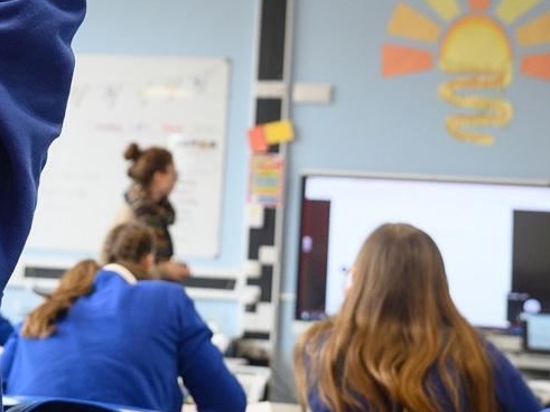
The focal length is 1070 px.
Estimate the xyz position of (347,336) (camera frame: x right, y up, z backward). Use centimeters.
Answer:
(16, -28, -237)

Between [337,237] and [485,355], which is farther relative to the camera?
[337,237]

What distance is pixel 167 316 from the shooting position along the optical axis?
2558mm

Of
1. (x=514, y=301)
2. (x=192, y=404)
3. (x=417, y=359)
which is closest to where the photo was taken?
(x=417, y=359)

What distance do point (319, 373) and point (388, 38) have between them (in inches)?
125

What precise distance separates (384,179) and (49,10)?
4.29 m

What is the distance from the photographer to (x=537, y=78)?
5.21 meters

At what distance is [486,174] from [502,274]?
50 cm

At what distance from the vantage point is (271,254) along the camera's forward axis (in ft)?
17.1

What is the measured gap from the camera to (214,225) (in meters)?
5.30

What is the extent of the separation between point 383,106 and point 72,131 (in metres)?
1.58

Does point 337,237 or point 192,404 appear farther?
point 337,237

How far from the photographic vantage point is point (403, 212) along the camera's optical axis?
16.8ft

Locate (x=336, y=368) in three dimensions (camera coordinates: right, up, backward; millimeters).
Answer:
(131, -353, -2359)

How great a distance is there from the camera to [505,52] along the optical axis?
5.23 m

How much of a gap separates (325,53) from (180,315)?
2.96 metres

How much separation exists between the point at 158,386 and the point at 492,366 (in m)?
0.77

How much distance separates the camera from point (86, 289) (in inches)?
102

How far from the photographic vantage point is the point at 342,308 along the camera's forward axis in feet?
7.99

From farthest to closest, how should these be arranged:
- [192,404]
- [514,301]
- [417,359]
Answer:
[514,301] > [192,404] > [417,359]

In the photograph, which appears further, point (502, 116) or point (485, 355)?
point (502, 116)

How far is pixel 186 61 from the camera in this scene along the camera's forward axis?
540cm

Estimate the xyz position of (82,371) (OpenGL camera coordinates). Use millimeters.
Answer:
(-450, -385, -2485)
